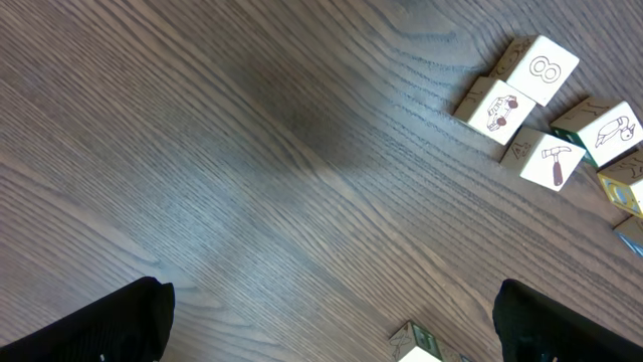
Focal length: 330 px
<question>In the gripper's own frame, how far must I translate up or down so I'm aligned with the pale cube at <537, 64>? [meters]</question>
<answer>You'd move 0.05 meters up.</answer>
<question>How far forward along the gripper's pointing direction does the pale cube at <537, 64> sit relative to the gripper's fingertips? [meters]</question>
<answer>0.13 meters ahead.</answer>
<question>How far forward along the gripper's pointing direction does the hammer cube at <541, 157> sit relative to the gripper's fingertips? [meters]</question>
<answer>0.12 meters ahead.</answer>
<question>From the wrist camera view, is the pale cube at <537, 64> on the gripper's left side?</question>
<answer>no</answer>
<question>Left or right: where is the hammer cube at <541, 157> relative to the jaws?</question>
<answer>Confirmed: right.</answer>
